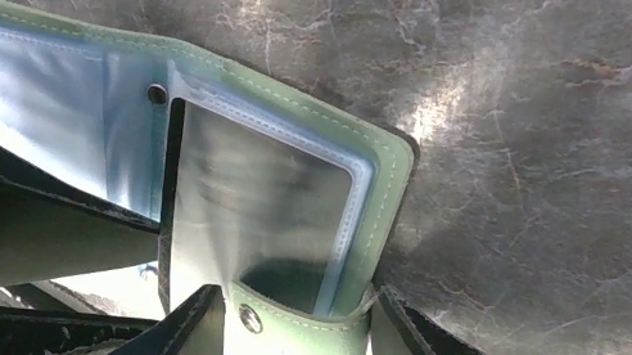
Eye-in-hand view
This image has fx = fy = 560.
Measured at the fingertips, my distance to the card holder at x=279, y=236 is 17 millimetres.
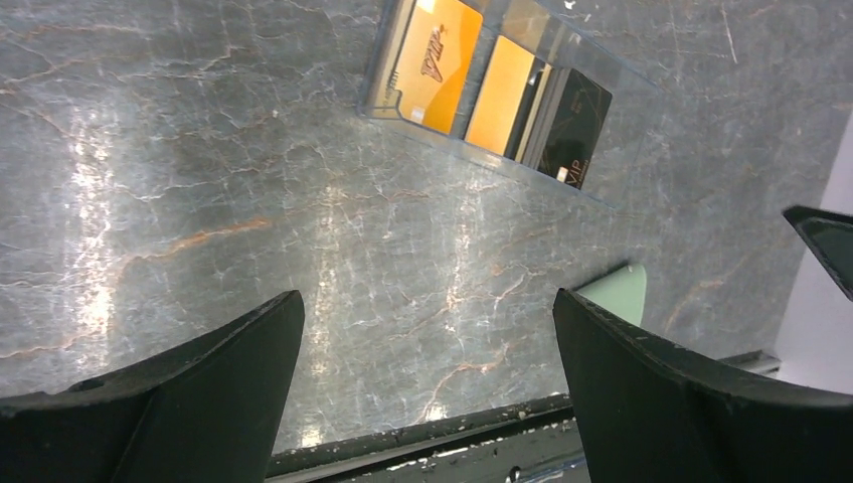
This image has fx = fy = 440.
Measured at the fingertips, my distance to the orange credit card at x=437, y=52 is 184 millimetres.
